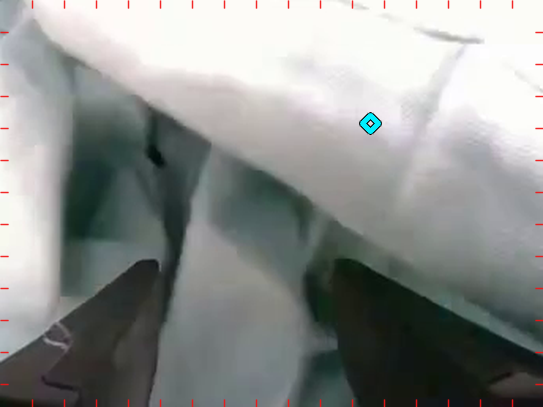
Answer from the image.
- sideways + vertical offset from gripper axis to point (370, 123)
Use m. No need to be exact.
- 0.01 m to the right, then 0.04 m up
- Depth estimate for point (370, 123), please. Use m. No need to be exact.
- 0.08 m
